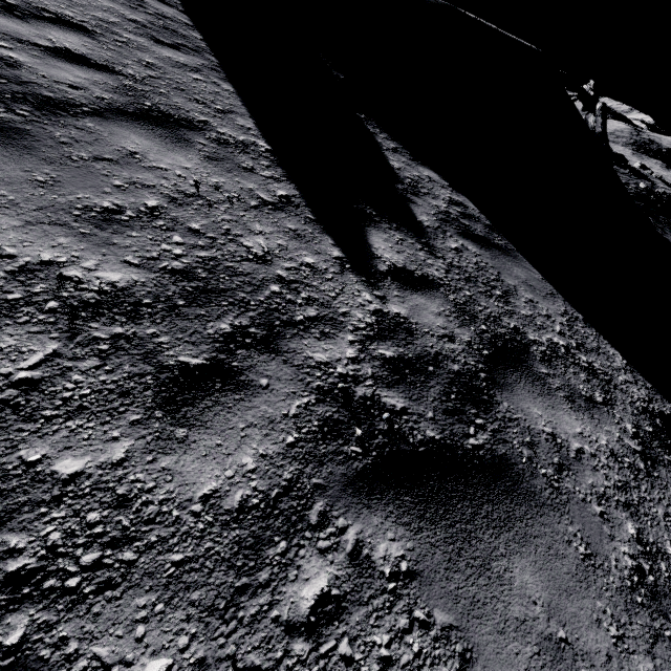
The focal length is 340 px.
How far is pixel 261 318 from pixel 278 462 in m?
0.95

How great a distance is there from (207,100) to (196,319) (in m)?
3.70

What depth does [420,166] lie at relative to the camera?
6.37 m

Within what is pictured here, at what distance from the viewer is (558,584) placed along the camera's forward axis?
1815 mm

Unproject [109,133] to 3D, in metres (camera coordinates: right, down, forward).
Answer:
(-1.93, -1.72, 2.87)

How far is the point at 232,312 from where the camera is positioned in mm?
2115

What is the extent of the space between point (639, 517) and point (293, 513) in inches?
105

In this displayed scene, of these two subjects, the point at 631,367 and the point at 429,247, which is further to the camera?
the point at 631,367

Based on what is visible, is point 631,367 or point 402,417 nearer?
point 402,417

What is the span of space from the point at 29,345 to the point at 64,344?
0.12 meters

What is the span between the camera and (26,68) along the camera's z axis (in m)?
2.99

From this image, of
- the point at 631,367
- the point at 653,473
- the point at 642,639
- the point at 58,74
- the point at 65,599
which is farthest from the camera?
the point at 631,367

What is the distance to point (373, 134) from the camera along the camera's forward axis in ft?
21.1

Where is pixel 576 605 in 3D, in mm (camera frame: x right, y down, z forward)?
(1275, 1431, 1778)

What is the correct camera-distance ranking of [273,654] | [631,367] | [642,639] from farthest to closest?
[631,367], [642,639], [273,654]

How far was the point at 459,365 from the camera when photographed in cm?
275

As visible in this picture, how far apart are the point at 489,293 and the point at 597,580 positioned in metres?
2.77

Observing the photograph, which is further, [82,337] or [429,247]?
[429,247]

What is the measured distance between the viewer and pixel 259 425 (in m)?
1.69

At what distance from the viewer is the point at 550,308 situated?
4.45 m

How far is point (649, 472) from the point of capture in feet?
9.55

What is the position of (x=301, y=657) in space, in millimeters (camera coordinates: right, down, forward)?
(-121, 1148, 1194)

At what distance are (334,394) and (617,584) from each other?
200 cm
